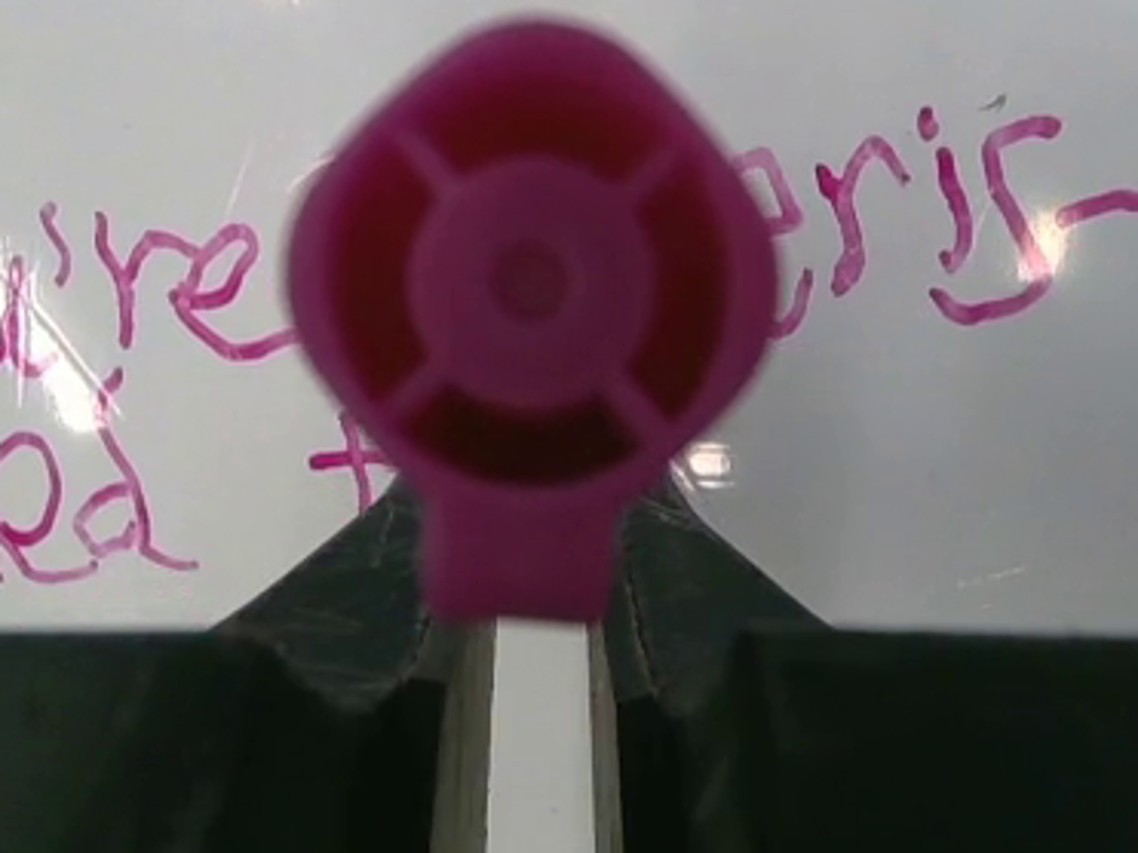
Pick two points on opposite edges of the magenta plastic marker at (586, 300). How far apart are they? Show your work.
True size ≈ 2.8 cm
Edges: (352, 412), (760, 218)
Apparent size = √((760 - 352)² + (412 - 218)²) = 452 px
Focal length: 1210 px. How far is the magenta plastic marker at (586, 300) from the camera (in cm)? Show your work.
Depth = focal length · true size / apparent size = 1210 · 2.8 / 452 = 7.5 cm
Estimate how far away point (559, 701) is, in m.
0.21
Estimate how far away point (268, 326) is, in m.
0.20
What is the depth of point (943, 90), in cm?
16.2
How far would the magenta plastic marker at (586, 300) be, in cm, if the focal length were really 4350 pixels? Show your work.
Depth = focal length · true size / apparent size = 4350 · 2.8 / 452 = 26.9 cm
